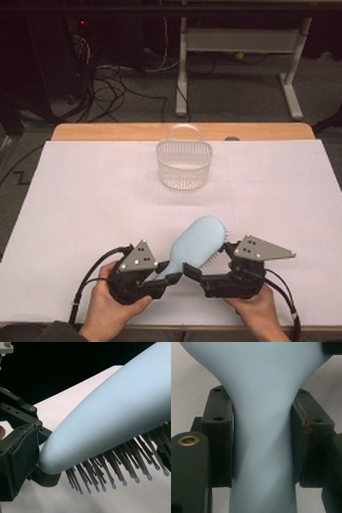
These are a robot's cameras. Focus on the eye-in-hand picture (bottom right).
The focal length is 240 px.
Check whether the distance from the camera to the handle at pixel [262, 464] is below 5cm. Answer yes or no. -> no
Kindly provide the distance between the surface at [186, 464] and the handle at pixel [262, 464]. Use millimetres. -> 32mm
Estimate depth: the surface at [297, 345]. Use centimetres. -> 7.5cm
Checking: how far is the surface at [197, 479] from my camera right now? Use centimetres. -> 5.9cm
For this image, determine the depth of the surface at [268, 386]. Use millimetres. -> 81mm
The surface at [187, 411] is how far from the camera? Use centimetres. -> 17.0cm
